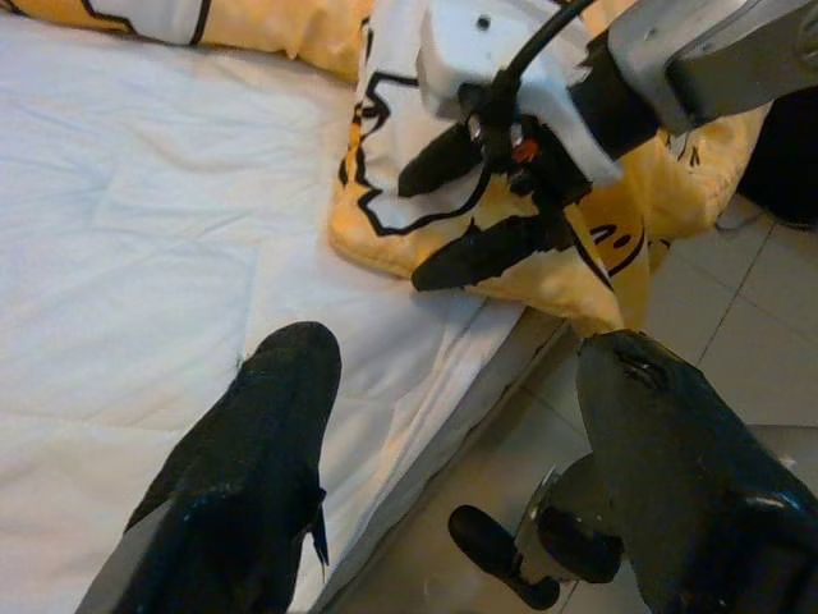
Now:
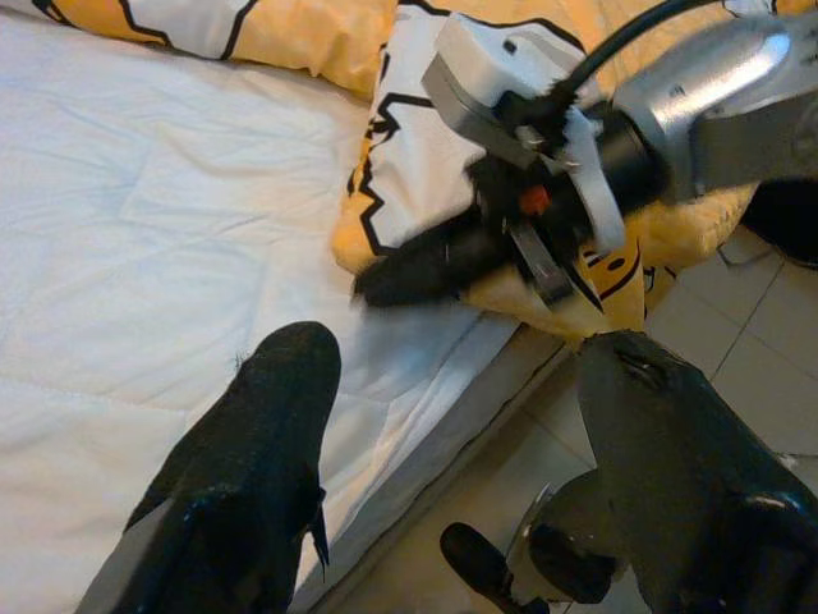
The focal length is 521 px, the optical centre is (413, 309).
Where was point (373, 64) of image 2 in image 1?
[355, 42]
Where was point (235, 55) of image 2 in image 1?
[205, 40]
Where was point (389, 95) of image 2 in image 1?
[375, 74]
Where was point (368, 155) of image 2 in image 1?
[360, 144]
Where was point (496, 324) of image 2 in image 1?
[501, 311]
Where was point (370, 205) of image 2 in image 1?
[366, 193]
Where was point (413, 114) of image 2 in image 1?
[402, 94]
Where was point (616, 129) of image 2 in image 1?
moved
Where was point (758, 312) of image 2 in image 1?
[751, 277]
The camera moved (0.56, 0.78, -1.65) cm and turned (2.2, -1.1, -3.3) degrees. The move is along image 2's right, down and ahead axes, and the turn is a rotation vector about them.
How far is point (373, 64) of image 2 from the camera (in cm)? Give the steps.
Same point in image 1: (355, 42)
Lens distortion: small
Corrected for the turn = (355, 42) rotated by (-2.2, 1.1, 3.3) degrees = (381, 65)
Disparity in x = 381 − 373 = 8 px, too small to triangulate
Depth by eye ≈ 35.9 cm
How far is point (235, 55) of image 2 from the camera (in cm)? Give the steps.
Same point in image 1: (205, 40)
Lens distortion: small
Corrected for the turn = (205, 40) rotated by (-2.2, 1.1, 3.3) degrees = (235, 56)
Disparity in y = 56 − 55 = 1 px, too small to triangulate
Depth by eye ≈ 37.8 cm
